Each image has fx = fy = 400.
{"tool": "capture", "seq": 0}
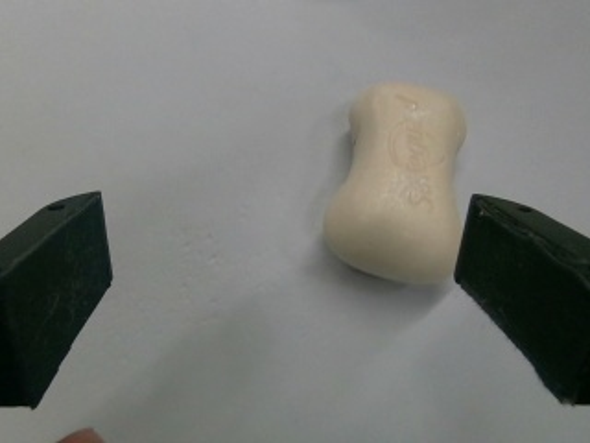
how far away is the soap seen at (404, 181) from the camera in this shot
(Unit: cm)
In camera coordinates, the soap seen at (404, 181) has a depth of 15.3 cm.
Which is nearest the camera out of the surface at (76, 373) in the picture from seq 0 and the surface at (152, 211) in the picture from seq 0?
The surface at (76, 373) in the picture from seq 0 and the surface at (152, 211) in the picture from seq 0 differ in depth, and the closer of them is the surface at (76, 373) in the picture from seq 0.
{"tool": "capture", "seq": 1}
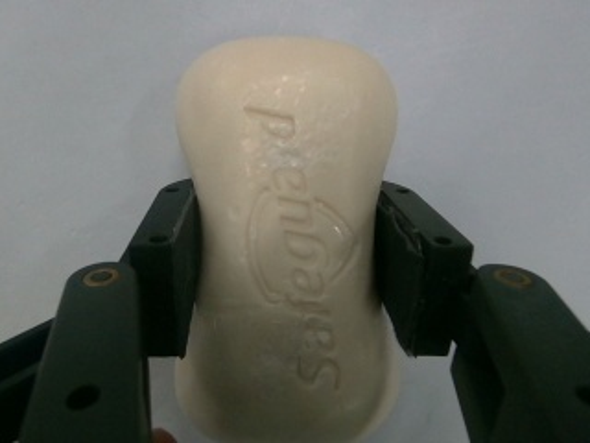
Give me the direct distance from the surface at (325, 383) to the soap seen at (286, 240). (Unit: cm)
The distance separating the surface at (325, 383) and the soap seen at (286, 240) is roughly 2.7 cm.
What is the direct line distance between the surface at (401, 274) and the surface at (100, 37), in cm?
Going straight from the surface at (401, 274) to the surface at (100, 37) covers 9.9 cm.
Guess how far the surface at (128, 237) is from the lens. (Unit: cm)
The scene depth at the surface at (128, 237) is 10.5 cm.
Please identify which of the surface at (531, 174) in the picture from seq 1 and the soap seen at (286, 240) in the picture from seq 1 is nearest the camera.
Comparing how far the surface at (531, 174) in the picture from seq 1 and the soap seen at (286, 240) in the picture from seq 1 are from the camera, the nearer is the soap seen at (286, 240) in the picture from seq 1.
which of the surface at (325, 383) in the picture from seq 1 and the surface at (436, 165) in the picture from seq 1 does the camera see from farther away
Of the surface at (325, 383) in the picture from seq 1 and the surface at (436, 165) in the picture from seq 1, the more remote from the camera is the surface at (436, 165) in the picture from seq 1.
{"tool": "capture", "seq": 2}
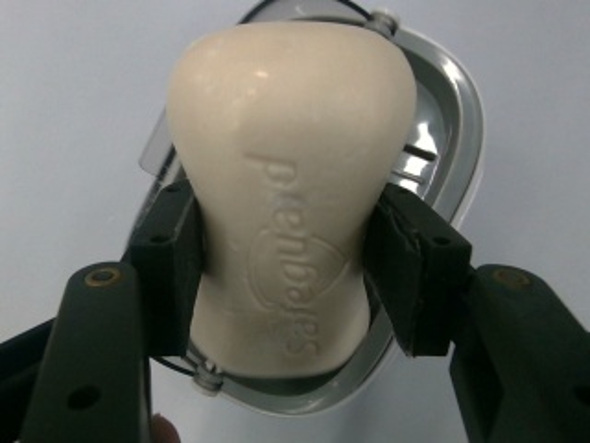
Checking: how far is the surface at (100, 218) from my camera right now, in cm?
The surface at (100, 218) has a depth from the camera of 17.7 cm.
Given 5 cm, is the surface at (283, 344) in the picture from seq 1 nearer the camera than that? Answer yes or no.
No
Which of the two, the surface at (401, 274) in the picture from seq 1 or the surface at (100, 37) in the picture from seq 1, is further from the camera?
When the surface at (401, 274) in the picture from seq 1 and the surface at (100, 37) in the picture from seq 1 are compared by camera distance, the farther is the surface at (100, 37) in the picture from seq 1.
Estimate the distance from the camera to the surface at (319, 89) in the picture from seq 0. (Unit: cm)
The camera sees the surface at (319, 89) in the picture from seq 0 at a depth of 22.2 cm.
